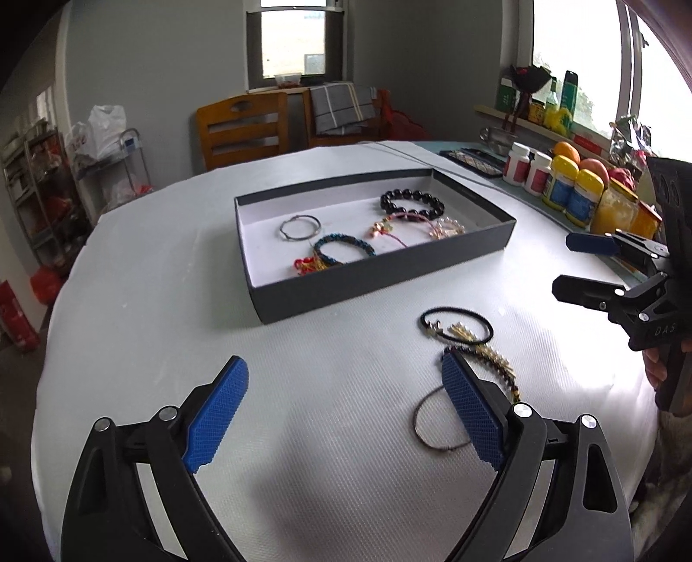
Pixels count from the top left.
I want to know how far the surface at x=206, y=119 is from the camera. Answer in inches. That's 34.6 in.
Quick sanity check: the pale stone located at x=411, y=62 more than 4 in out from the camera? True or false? I can't answer that: there isn't a pale stone in the photo.
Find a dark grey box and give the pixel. x=381, y=281
